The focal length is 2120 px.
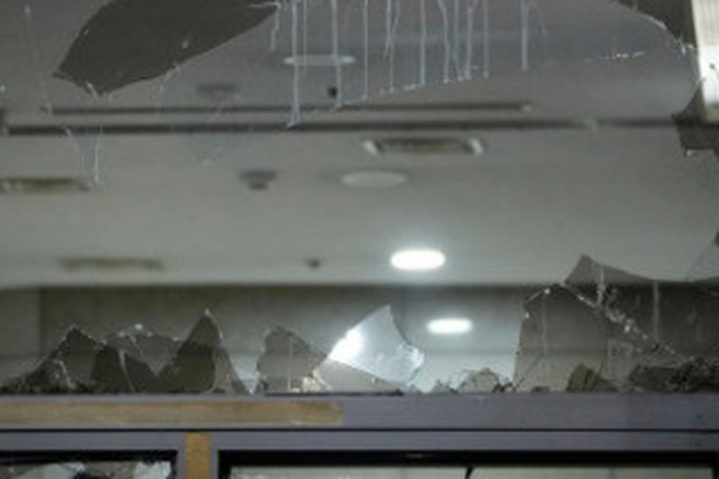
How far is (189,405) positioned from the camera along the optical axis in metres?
5.10

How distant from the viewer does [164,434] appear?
16.7 feet

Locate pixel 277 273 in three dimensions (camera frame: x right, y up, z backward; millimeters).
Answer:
(-200, -84, -5200)

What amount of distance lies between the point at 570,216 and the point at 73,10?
52.4 inches

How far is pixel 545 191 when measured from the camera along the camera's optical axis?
5.21 meters

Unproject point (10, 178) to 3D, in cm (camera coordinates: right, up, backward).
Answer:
(-87, 15, -526)

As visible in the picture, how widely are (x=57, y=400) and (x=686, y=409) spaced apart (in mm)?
1504

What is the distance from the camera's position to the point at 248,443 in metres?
5.10

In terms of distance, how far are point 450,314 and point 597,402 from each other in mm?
410

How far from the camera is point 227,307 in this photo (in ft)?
17.0

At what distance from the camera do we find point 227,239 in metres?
5.19

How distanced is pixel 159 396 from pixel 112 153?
618 millimetres

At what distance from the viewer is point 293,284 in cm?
519

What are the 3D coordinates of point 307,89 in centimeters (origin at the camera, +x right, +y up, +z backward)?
(-13, 37, -524)

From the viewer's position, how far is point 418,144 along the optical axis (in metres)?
5.21

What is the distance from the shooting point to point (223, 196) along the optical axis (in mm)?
5216

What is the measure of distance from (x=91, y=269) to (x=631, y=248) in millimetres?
1319

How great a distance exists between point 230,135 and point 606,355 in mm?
1063
